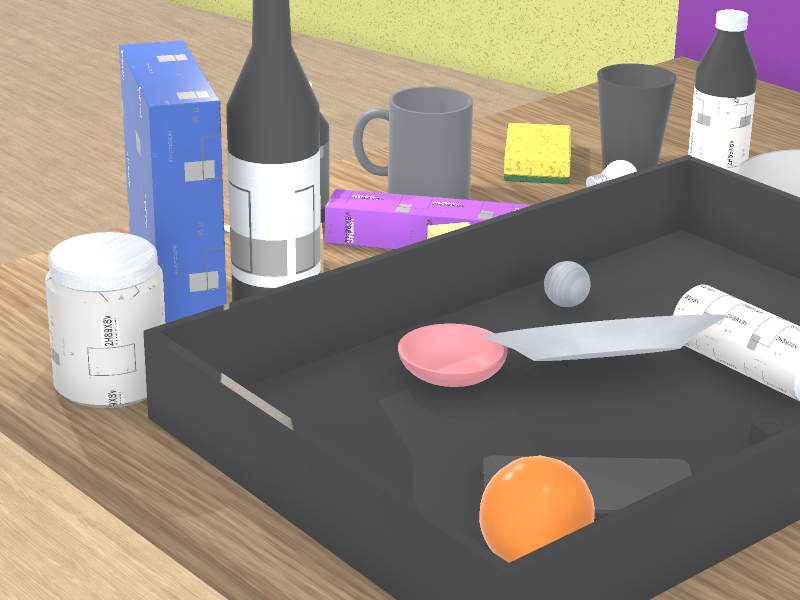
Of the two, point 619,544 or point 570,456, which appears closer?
point 619,544

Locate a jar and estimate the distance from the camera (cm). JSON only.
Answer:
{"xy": [102, 316], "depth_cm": 129.4}

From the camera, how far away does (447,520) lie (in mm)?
1194

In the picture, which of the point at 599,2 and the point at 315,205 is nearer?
the point at 315,205

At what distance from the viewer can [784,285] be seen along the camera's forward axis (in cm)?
154.6

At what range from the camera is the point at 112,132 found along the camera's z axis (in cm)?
423.7

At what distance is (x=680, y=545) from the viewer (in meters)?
1.12

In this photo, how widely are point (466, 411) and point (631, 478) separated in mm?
157

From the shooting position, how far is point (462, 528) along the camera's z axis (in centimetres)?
118.6

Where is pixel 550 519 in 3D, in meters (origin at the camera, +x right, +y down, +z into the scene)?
(0.095, 0.139, 1.097)

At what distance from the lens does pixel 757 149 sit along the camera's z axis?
1863 millimetres

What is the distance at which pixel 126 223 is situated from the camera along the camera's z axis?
3.73 m

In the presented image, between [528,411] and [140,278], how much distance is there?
12.32 inches

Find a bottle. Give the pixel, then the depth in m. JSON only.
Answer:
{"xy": [724, 95], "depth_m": 1.675}

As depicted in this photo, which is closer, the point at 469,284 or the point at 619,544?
the point at 619,544

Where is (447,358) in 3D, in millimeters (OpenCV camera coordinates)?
(38, 47, 1402)

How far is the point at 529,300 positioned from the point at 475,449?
0.26 metres

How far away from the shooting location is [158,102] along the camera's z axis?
133.1 cm

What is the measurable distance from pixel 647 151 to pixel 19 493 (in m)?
1.39
